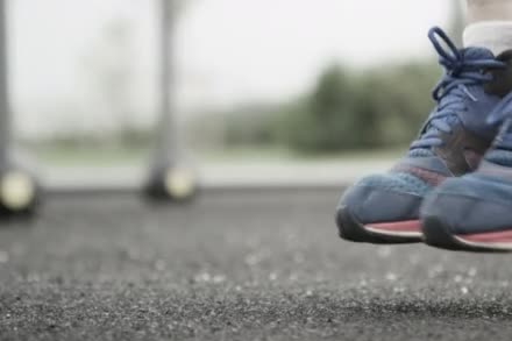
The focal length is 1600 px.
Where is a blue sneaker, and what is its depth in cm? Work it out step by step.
Position in the image: (434, 144)
Endpoints: (362, 240), (504, 54)
Apparent size = √((504 − 362)² + (240 − 54)²) = 234 px
Real size ≈ 21.0 cm
Distance from the camera = focal length × real size / apparent size = 1600 × 21.0 / 234 = 143.6 cm
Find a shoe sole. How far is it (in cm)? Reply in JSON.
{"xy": [491, 239], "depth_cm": 132.2}
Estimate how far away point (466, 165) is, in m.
1.442
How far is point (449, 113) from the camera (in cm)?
143.7
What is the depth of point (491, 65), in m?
1.432
